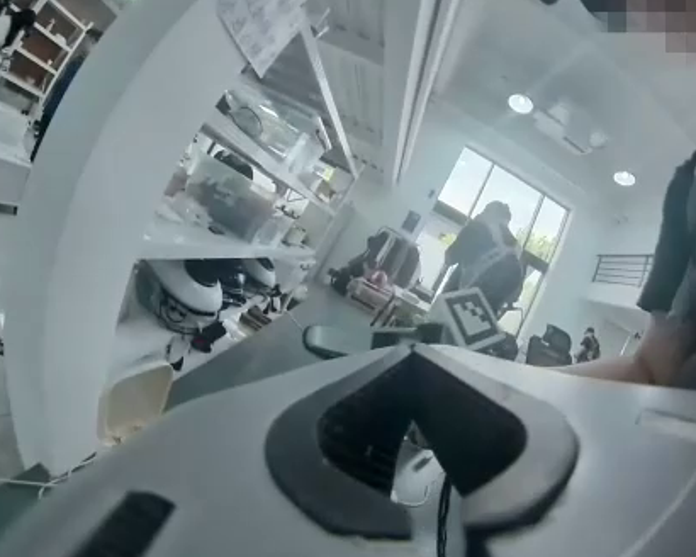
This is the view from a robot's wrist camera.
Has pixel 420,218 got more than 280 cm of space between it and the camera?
Yes
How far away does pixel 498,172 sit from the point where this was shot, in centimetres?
Approximately 511.0 cm.
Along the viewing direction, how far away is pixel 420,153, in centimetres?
About 522.5 cm from the camera.
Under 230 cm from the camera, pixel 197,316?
Yes
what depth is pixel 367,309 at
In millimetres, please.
Somewhere near 4446 mm.
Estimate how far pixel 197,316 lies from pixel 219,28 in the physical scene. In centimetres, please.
Somewhere around 106.7 cm.
